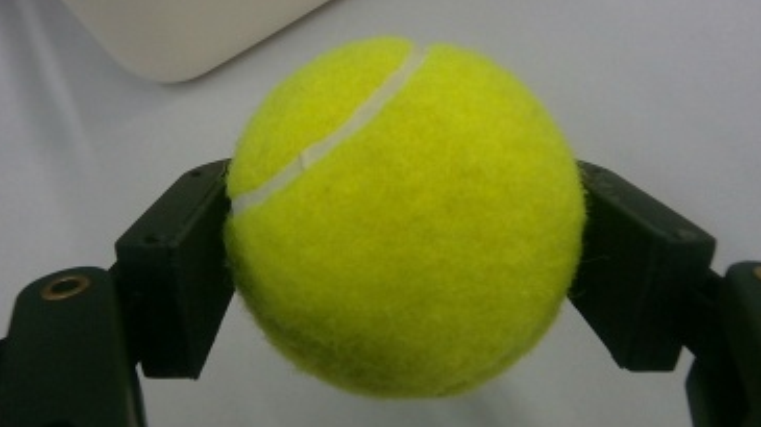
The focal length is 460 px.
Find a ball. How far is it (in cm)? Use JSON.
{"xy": [405, 223], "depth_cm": 6.9}
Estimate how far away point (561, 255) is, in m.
0.076
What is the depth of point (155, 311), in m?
0.072
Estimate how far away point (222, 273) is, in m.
0.088
